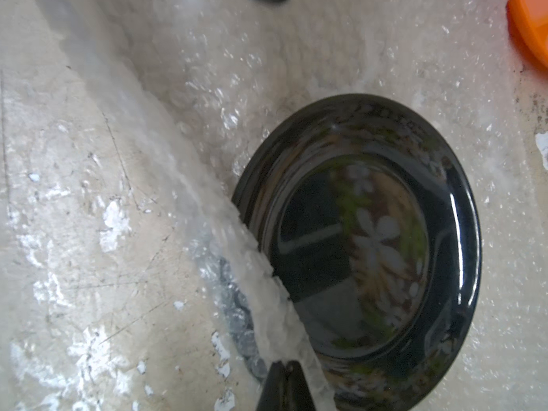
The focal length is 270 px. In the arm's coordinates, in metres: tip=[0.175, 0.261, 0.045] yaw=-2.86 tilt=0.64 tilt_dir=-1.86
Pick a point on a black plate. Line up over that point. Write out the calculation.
Black plate: at (352, 197)
Where the gripper would land: (256, 341)
Offset right in the picture ~ 0.051 m
Offset up in the picture ~ 0.068 m
Picture right, in the arm's axes = (cos(yaw), sin(yaw)) = (cos(-2.86), sin(-2.86)) = (-0.961, -0.278)
Picture up, in the arm's axes = (-sin(yaw), cos(yaw)) = (0.278, -0.961)
Move = offset right * picture right + offset up * picture up = 0.051 * (-0.961, -0.278) + 0.068 * (0.278, -0.961) = (-0.030, -0.080) m
New position = tip + move = (0.175, 0.261) + (-0.030, -0.080) = (0.145, 0.181) m
Length of the move = sqrt((-0.030)**2 + (-0.080)**2) = 0.085 m
Lined up to begin with (within 0.02 m)? 0.085 >= 0.02, so no
